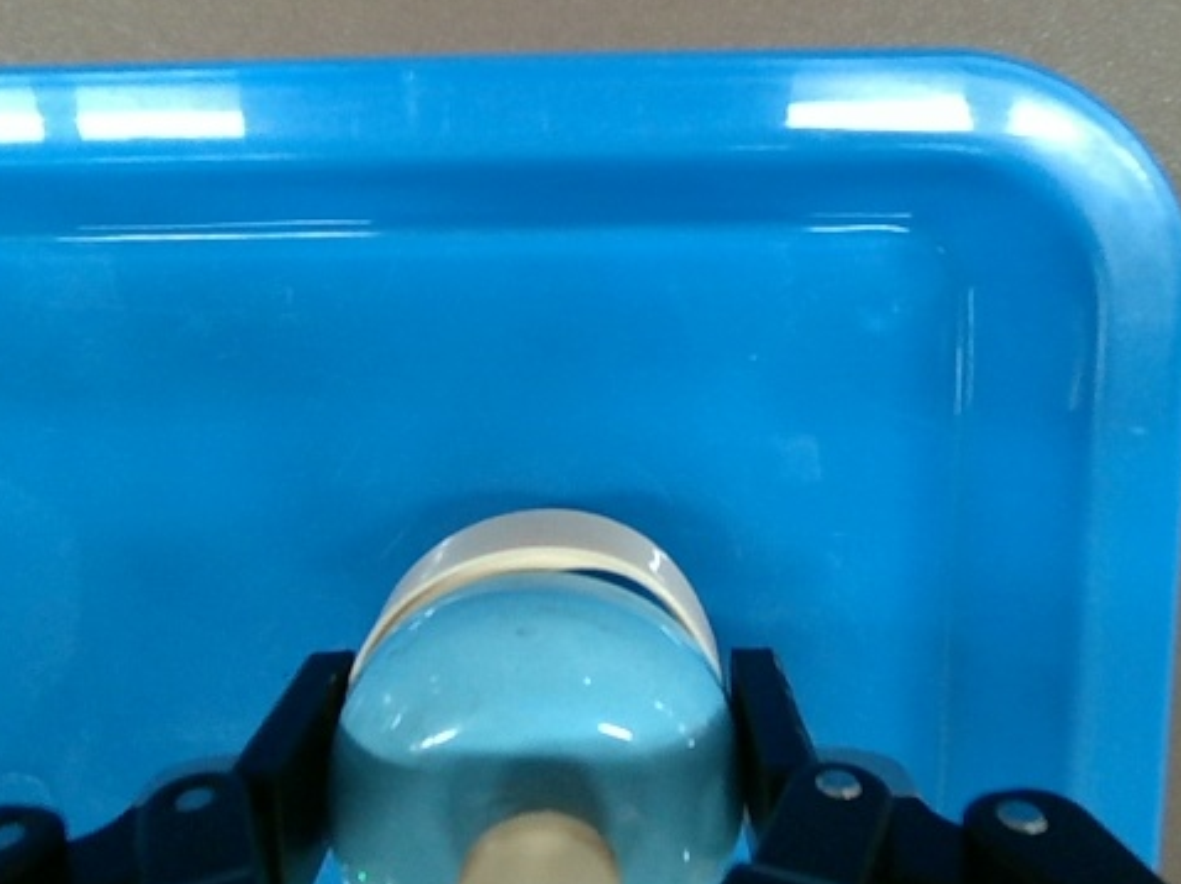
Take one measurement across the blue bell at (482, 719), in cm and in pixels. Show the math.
Actual size ≈ 5.2 cm
Edges: (342, 719), (732, 719)
Size in pixels = 732 - 342 = 390 px
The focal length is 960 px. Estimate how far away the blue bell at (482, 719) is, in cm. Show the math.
Depth = focal length * actual size / size in pixels = 960 * 5.2 / 390 = 12.8 cm
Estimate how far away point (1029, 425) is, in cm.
14.8
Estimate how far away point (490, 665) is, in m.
0.12
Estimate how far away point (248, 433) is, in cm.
16.9
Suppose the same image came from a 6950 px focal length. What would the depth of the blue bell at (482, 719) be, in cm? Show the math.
Depth = focal length * actual size / size in pixels = 6950 * 5.2 / 390 = 92.7 cm
